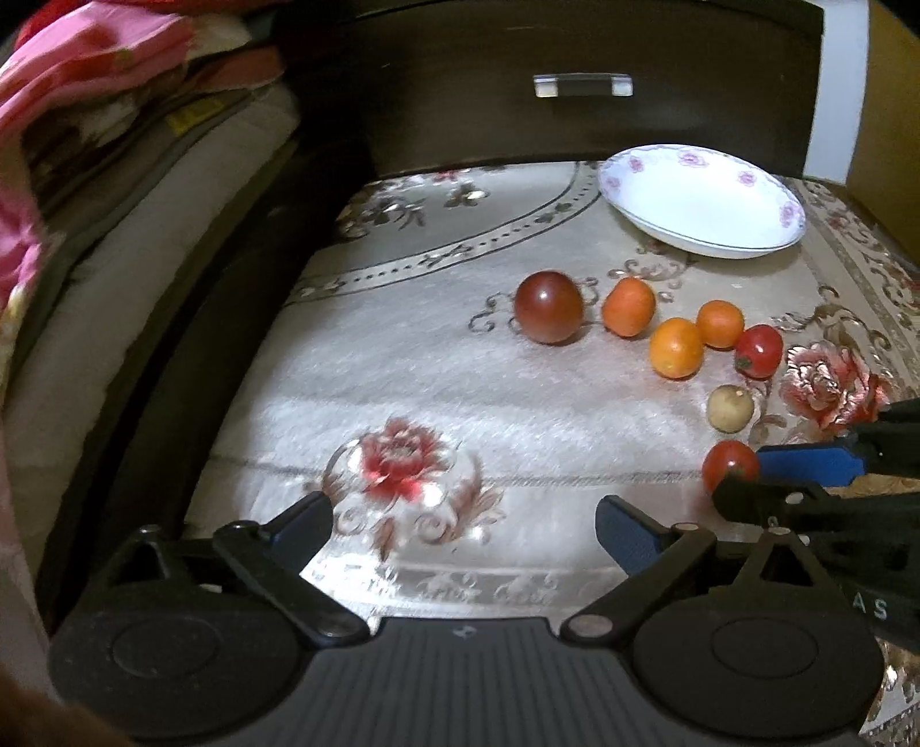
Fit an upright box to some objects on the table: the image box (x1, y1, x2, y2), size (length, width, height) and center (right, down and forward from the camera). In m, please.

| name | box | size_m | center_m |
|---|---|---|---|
| orange cherry tomato | [649, 317, 704, 379] | [0.030, 0.025, 0.027] | [0.116, -0.012, 0.212] |
| orange cherry tomato | [601, 277, 656, 338] | [0.027, 0.024, 0.031] | [0.097, -0.034, 0.232] |
| dark red tomato | [513, 271, 584, 344] | [0.038, 0.026, 0.036] | [0.051, -0.033, 0.237] |

